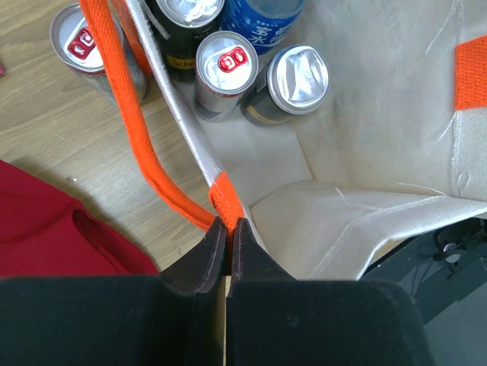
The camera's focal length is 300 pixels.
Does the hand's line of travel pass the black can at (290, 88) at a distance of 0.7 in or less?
no

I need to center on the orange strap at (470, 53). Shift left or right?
right

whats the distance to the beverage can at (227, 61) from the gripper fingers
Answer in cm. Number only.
15.3

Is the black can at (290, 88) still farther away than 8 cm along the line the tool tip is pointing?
yes

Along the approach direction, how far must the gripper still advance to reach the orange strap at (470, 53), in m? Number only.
0.085

